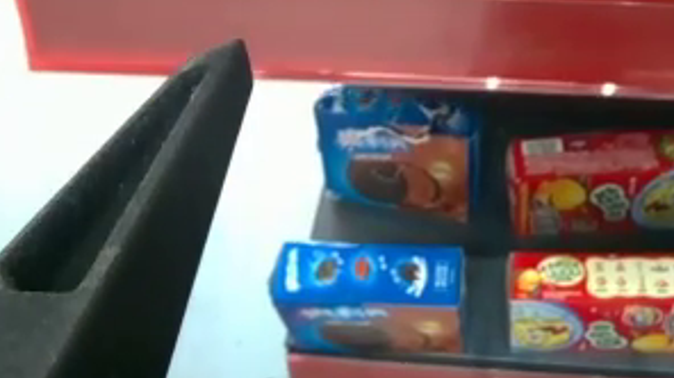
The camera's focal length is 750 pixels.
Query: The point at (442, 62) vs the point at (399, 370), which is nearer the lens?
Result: point at (442, 62)
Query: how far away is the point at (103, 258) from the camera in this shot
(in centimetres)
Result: 9.2
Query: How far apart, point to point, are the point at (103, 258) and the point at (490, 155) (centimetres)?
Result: 56.2
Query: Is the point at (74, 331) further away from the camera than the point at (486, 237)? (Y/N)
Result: N.
